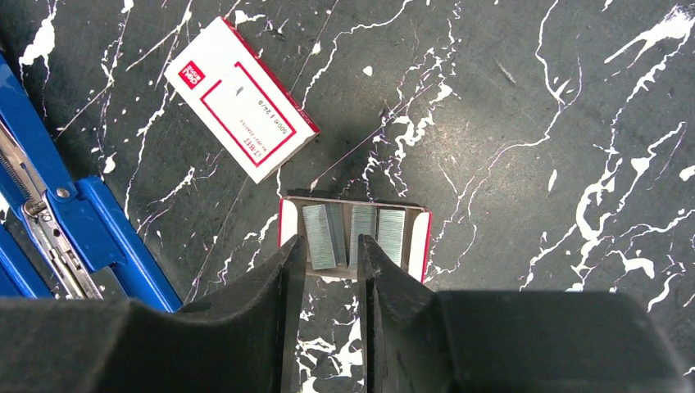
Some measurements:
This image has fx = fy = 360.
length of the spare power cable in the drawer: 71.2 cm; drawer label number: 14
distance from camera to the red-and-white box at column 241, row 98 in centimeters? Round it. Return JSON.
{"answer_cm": 17}
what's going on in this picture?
a black gripper is over a dark marble-look surface with an open tray of staples, a red and white box and part of a blue stapler on it.
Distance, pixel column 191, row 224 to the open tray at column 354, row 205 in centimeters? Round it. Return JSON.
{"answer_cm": 9}
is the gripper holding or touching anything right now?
its finger tips are at the open tray of staples, but it's not clear whether they're gripping anything.
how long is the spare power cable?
71.2 cm
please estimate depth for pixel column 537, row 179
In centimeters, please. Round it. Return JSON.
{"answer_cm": 17}
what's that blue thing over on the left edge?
part of a blue stapler
